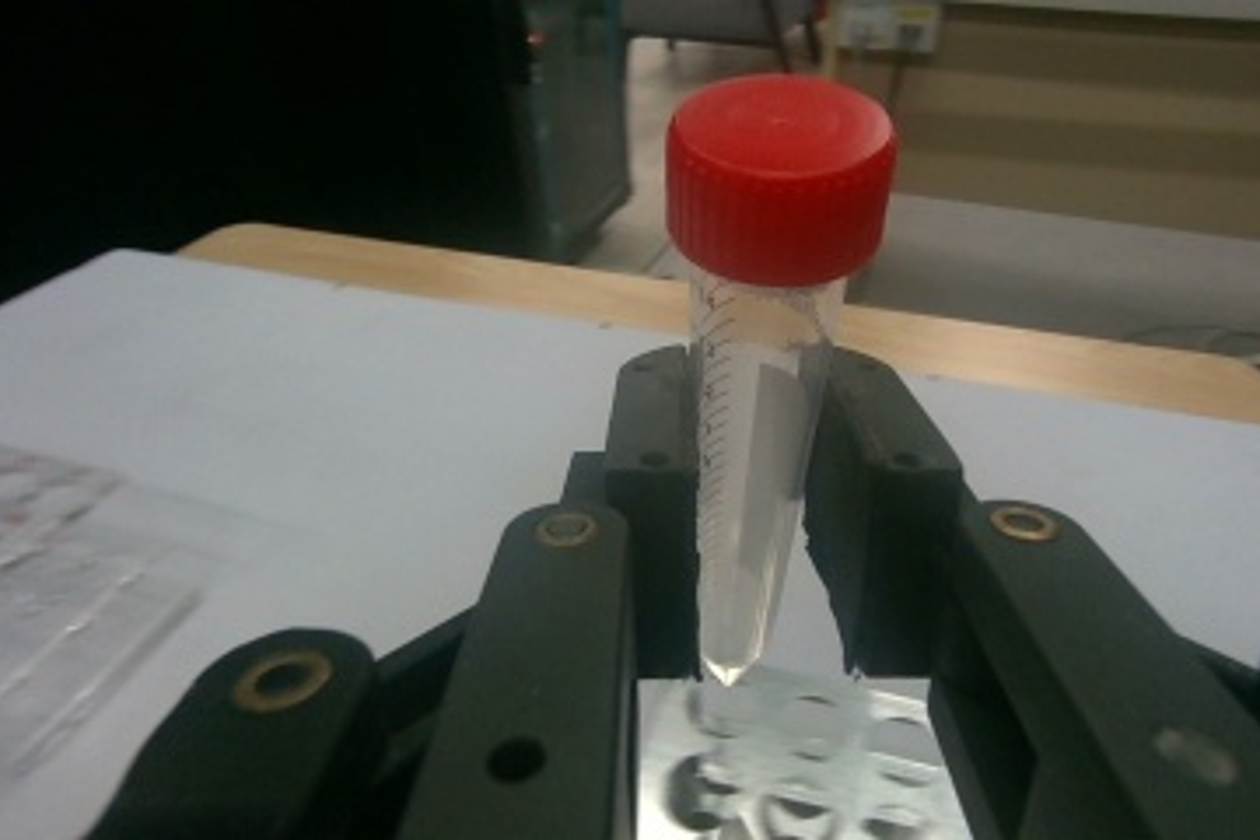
- Can the hand, opened 0.8 cm, get around the red cap?
(A) No
(B) Yes
- (A)
